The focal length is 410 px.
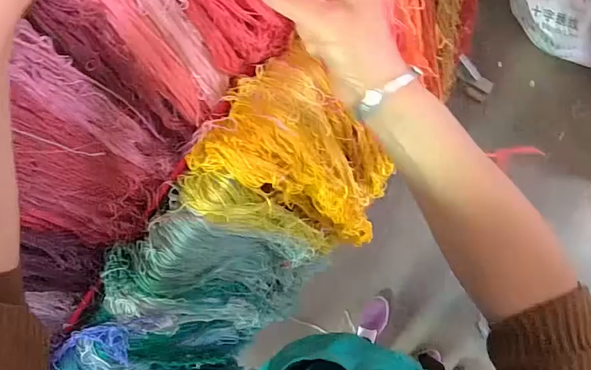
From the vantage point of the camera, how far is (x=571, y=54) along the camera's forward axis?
1.185m

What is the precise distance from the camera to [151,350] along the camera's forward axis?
48.0cm

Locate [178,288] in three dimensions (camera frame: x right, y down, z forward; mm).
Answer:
(-133, 118, 446)

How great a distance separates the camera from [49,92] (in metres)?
0.297

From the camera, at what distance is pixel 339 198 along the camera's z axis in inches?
23.05

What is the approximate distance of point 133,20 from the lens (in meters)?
0.316

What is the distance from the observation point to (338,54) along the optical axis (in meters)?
0.262

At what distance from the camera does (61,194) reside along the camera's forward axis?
1.149 ft

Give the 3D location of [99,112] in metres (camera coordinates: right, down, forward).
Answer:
(-0.189, -0.072, 0.363)

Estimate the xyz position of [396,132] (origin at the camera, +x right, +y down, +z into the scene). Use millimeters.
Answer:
(68, -35, 270)

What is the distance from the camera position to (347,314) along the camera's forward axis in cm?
132.3

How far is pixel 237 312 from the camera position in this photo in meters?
0.604

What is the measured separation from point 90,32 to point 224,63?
6.30 inches
